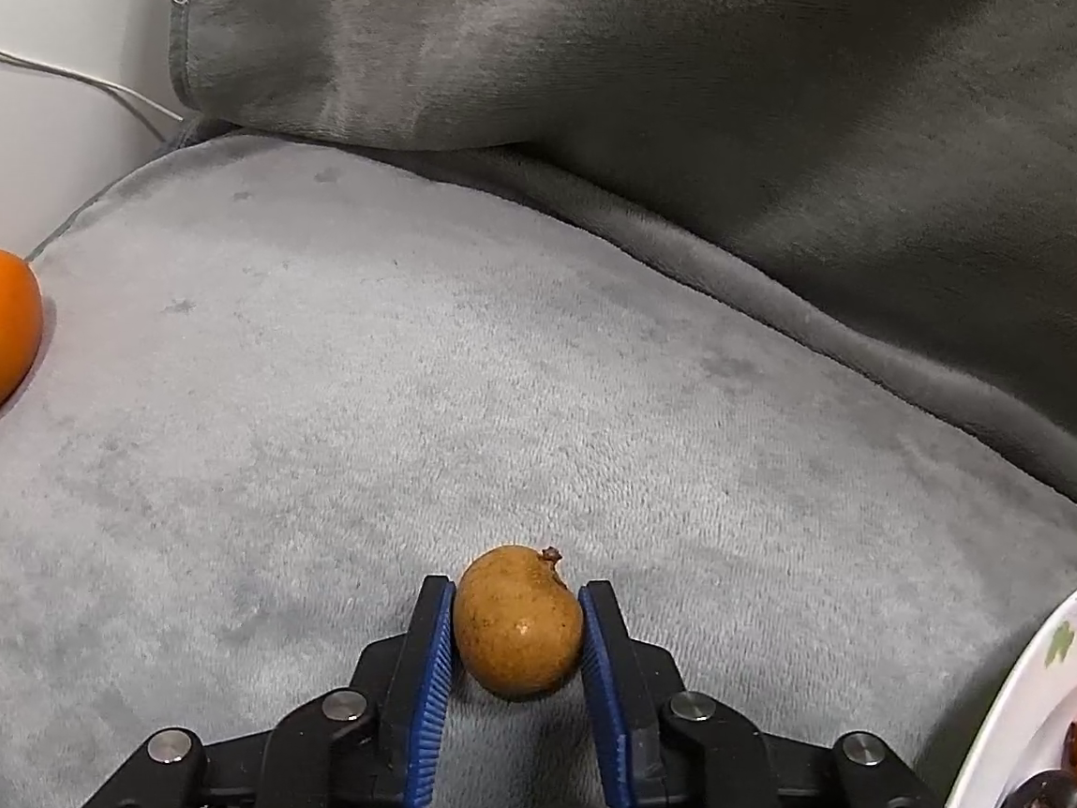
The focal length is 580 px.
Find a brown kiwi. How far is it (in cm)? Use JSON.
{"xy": [518, 626], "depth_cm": 10.2}
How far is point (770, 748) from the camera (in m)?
0.072
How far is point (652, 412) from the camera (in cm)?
15.2
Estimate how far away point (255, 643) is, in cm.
12.2
